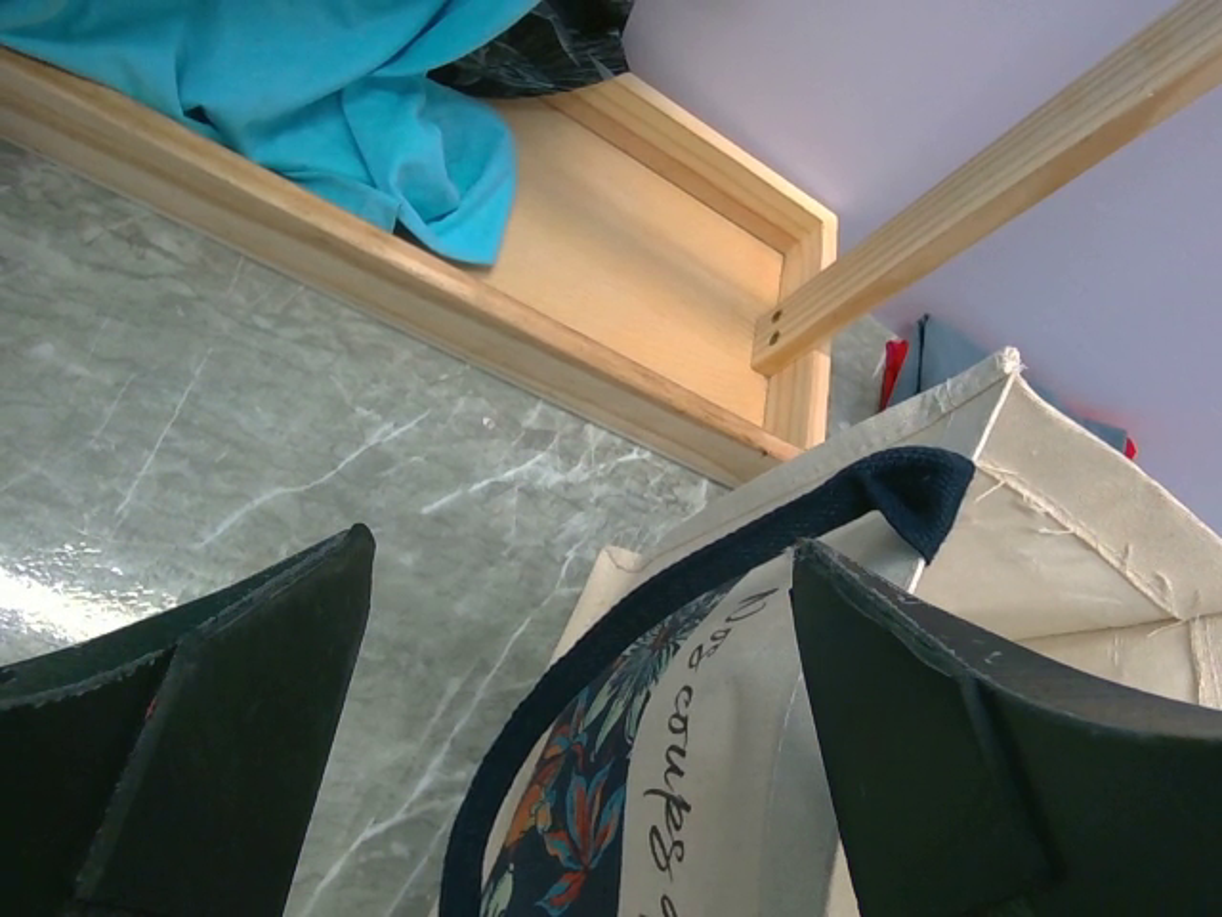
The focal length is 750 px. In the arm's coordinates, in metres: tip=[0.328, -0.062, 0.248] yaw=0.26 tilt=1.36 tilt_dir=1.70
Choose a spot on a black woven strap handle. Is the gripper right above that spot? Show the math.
Black woven strap handle: at (913, 486)
Where the gripper would land: (318, 694)
Offset right in the image ≈ 0.084 m
Offset up in the image ≈ 0.027 m
Image right, in the arm's axes = (cos(yaw), sin(yaw)) = (cos(0.26), sin(0.26)) = (0.966, 0.257)
Image up, in the arm's axes = (-sin(yaw), cos(yaw)) = (-0.257, 0.966)
Move = offset right × image right + offset up × image up = 0.084 × (0.966, 0.257) + 0.027 × (-0.257, 0.966) = (0.074, 0.048) m
Target = tip + move = (0.328, -0.062) + (0.074, 0.048) = (0.402, -0.014) m
Length of the move = √(0.074² + 0.048²) = 0.088 m
Lined up (within 0.02 m)? 0.088 ≥ 0.02, so no
